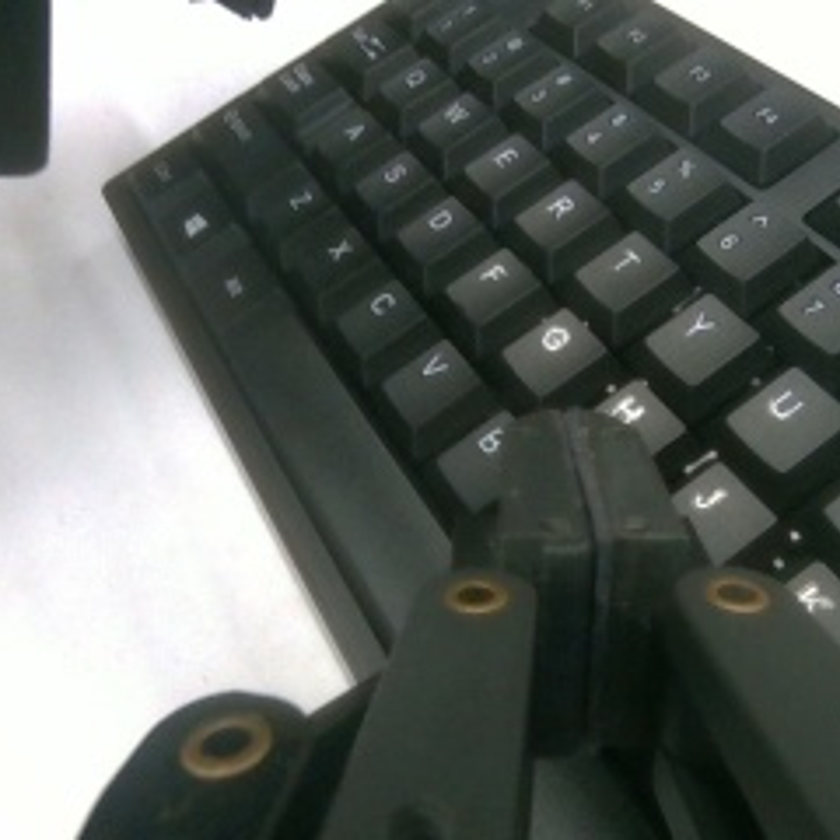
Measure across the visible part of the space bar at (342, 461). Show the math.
Real size ≈ 1.7 cm
Edges: (294, 492), (380, 438)
Size in the image = √((380 - 294)² + (492 - 438)²) = 102 px
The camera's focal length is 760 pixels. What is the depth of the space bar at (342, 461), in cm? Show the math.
Depth = focal length × real size / size in the image = 760 × 1.7 / 102 = 12.7 cm
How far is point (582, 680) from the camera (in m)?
0.075
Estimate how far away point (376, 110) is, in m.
0.174
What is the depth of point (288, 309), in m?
0.148
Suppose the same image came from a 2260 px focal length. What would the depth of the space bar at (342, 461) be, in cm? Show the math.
Depth = focal length × real size / size in the image = 2260 × 1.7 / 102 = 37.7 cm
